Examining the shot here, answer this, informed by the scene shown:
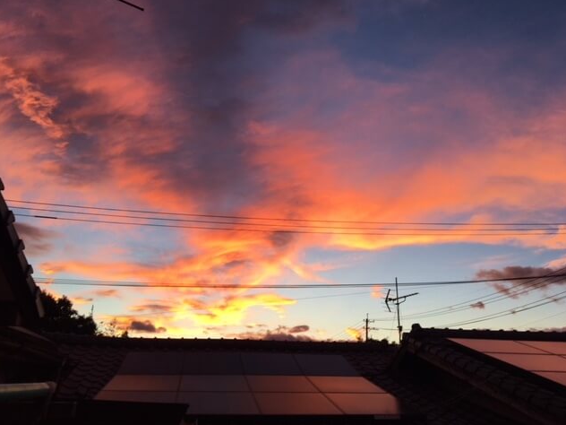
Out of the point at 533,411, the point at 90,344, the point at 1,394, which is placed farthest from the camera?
the point at 90,344

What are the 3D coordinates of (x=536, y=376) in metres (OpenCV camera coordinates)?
(5.28, 3.40, 9.52)

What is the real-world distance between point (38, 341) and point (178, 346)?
20.4 feet

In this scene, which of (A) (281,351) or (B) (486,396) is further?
(A) (281,351)

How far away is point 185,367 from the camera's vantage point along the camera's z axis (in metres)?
12.5

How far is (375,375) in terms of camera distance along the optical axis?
13.5 metres

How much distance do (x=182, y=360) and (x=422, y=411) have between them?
21.5ft

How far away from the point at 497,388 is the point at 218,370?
688 cm

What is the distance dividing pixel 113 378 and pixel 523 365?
31.9 feet

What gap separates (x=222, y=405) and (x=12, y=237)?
5592 mm

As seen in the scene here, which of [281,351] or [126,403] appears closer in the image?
[126,403]

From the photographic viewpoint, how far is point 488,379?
9.83m

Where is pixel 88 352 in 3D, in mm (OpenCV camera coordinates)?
(-5733, 4128, 13495)

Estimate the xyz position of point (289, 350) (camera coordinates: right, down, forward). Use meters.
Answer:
(0.22, 4.54, 15.11)

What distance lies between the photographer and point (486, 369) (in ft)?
33.3

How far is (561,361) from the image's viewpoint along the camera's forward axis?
36.3ft

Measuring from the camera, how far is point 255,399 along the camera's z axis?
10.2 metres

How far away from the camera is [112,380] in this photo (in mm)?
11148

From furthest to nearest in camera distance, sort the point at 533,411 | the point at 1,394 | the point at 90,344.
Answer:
the point at 90,344
the point at 533,411
the point at 1,394

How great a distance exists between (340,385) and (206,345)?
4.71 meters

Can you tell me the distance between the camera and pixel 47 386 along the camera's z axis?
2422 mm

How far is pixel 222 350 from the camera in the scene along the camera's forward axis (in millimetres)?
14496

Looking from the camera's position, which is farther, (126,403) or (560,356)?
(560,356)
